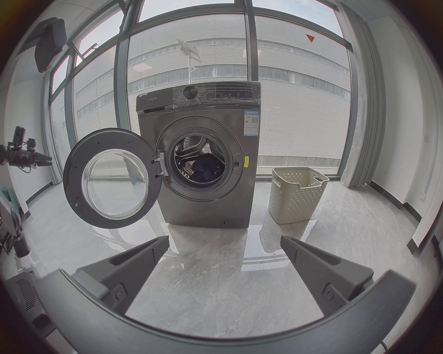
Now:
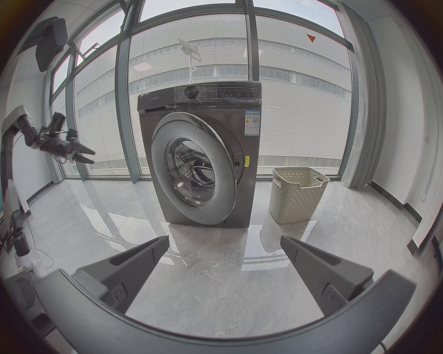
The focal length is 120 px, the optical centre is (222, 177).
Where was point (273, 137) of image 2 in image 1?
[272, 137]
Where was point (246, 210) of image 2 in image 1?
[246, 210]
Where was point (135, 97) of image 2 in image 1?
[134, 98]
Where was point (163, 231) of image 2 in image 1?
[163, 232]
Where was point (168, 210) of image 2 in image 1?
[167, 210]
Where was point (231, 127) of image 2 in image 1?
[230, 127]
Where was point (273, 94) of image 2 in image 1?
[271, 94]
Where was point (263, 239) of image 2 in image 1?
[263, 240]
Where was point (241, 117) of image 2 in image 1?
[241, 117]
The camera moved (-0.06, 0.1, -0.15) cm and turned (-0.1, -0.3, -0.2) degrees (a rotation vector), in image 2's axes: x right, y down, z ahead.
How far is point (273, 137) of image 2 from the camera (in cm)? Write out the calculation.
Same point in image 1: (272, 137)
Lens distortion: small
With the camera's turn undone = (272, 137) rotated by (0.1, 0.3, 0.2) degrees = (273, 137)
Shift in x = 273 - 273 = 0 px, too small to triangulate
Depth by eye ≈ 122.0 cm
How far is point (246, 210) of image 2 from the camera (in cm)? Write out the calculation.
Same point in image 1: (246, 210)
Lens distortion: small
With the camera's turn undone = (246, 210) rotated by (0.1, 0.3, 0.2) degrees = (247, 210)
Shift in x = 247 - 246 = 1 px, too small to triangulate
Depth by eye ≈ 68.7 cm
